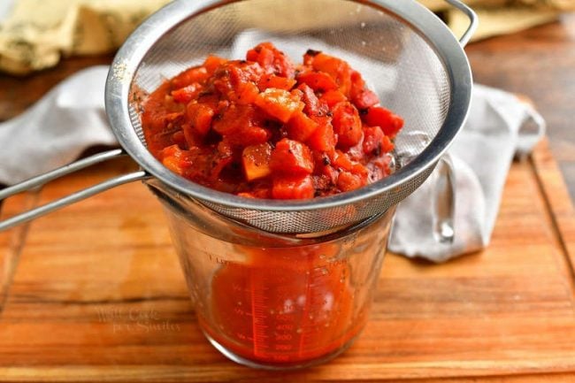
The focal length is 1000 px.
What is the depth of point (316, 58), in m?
0.600
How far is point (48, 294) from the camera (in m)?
0.667
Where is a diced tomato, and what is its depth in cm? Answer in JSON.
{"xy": [270, 125], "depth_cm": 53.9}
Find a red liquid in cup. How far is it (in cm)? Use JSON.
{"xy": [284, 307], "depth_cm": 58.4}
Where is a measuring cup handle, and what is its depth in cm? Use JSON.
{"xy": [444, 201], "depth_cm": 66.5}
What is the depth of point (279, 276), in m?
0.567
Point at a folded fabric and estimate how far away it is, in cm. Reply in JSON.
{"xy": [472, 178], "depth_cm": 70.0}
